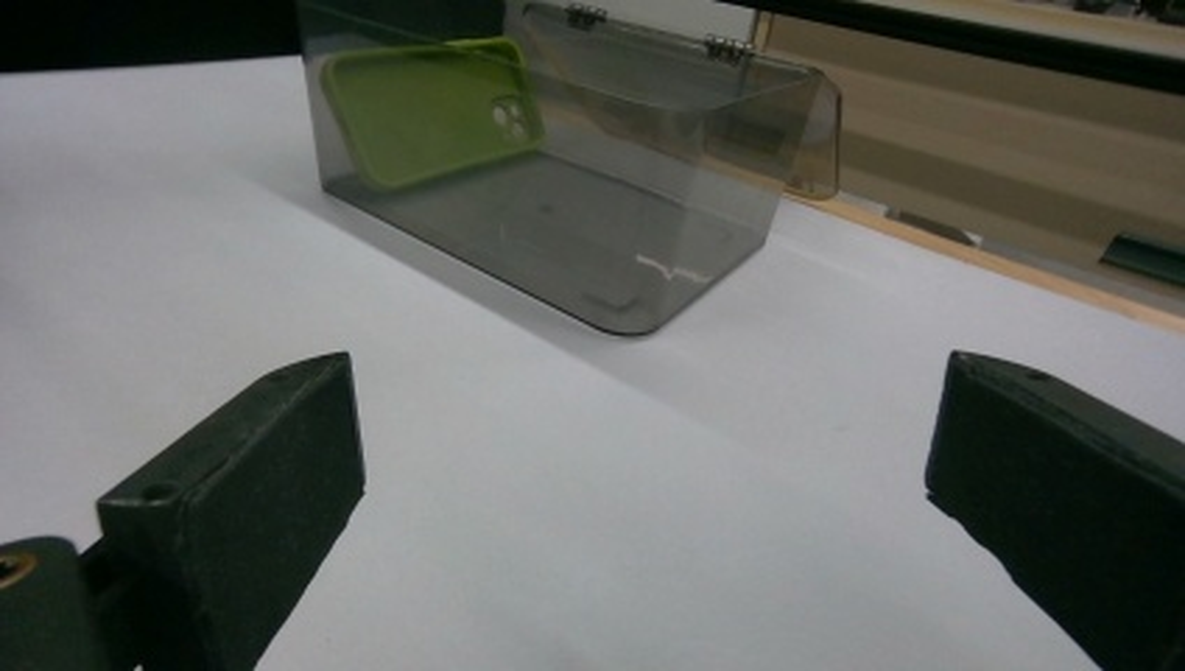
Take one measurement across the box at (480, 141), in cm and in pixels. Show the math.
Real size ≈ 25.0 cm
Edge pixels: (311, 102), (771, 209)
Apparent size = √((771 − 311)² + (209 − 102)²) = 472 px
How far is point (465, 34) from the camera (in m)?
0.390
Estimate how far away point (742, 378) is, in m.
0.254
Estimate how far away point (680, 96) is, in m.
0.374
